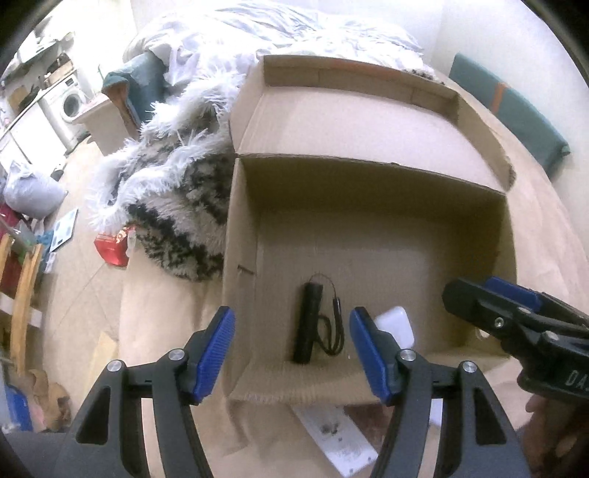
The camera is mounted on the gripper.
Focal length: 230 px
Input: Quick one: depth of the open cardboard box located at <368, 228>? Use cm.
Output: 25.3 cm
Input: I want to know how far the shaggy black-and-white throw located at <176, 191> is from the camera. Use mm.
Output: 219 mm
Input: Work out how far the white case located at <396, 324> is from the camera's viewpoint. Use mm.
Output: 214 mm
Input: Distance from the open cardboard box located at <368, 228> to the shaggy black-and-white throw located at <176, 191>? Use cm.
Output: 22.1 cm
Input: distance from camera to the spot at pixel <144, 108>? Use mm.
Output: 306 mm
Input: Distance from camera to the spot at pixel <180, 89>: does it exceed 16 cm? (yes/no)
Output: yes
